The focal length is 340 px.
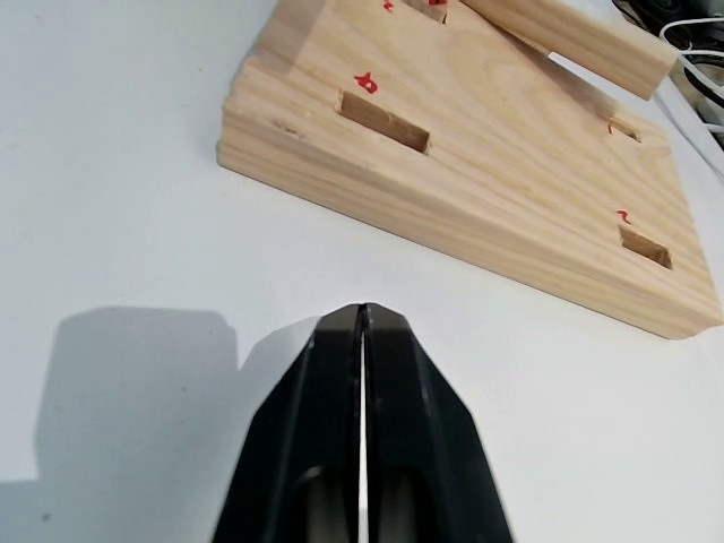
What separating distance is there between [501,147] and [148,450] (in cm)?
16.5

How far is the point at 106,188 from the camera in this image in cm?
10.8

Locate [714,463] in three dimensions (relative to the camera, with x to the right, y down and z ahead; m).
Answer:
(0.174, 0.085, 0.164)

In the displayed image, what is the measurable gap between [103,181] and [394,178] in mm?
94

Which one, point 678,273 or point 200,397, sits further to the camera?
point 678,273

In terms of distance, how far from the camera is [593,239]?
15.0 cm

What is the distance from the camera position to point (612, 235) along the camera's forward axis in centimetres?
15.6

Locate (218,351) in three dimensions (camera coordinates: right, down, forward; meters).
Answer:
(-0.043, 0.018, 0.104)

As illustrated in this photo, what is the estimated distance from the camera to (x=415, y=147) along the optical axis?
13.6 centimetres

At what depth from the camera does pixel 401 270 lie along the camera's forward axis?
0.137 metres

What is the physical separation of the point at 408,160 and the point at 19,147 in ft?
0.402

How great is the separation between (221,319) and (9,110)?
3.69 inches

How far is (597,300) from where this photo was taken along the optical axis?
163mm

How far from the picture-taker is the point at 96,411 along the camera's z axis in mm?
89

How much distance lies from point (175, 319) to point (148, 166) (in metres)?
0.055

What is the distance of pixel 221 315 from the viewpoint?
108 millimetres

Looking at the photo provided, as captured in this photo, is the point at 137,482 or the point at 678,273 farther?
the point at 678,273

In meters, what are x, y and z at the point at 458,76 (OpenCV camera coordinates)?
(0.043, -0.096, 0.153)

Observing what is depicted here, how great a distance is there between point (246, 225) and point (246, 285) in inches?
0.88

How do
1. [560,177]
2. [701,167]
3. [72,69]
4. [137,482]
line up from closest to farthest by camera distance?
[137,482]
[72,69]
[560,177]
[701,167]

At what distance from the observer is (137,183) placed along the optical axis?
0.113 metres

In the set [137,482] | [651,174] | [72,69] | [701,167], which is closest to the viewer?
[137,482]

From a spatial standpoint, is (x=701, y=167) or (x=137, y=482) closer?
(x=137, y=482)
